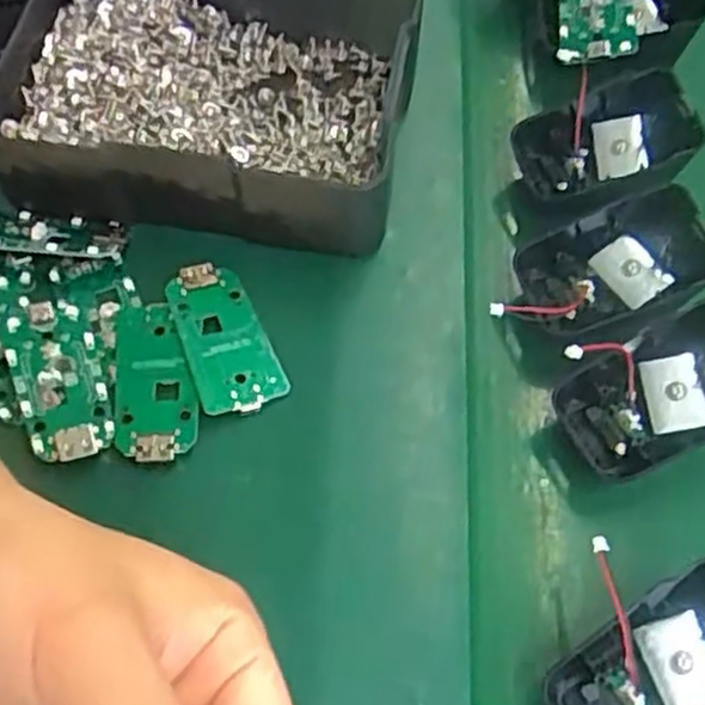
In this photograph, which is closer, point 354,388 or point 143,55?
point 354,388

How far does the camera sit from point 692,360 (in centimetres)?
30.8

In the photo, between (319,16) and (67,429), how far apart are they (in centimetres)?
20.8

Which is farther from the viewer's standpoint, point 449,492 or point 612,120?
point 612,120

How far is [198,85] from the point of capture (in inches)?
14.44

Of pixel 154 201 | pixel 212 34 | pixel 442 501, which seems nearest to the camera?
pixel 442 501

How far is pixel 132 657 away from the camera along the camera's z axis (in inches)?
6.85

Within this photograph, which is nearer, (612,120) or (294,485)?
(294,485)

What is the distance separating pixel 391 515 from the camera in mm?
296

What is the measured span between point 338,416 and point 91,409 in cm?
9.0

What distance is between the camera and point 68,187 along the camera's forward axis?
0.33m

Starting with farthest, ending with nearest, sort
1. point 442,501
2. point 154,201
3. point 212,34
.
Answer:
point 212,34, point 154,201, point 442,501

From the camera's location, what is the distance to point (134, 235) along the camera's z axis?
0.35m

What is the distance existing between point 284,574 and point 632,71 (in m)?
0.25

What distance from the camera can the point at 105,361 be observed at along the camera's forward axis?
1.049ft

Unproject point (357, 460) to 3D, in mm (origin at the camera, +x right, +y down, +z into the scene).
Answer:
(2, 39, 303)

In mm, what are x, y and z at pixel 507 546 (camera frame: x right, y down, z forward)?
(55, 69, 303)

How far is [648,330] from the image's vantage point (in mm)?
308

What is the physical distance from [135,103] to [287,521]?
0.575ft

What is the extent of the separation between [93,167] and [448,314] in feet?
0.48

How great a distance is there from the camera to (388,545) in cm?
29.2

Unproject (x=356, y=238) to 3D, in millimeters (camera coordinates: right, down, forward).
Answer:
(1, -43, 329)

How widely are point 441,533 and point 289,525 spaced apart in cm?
5.3
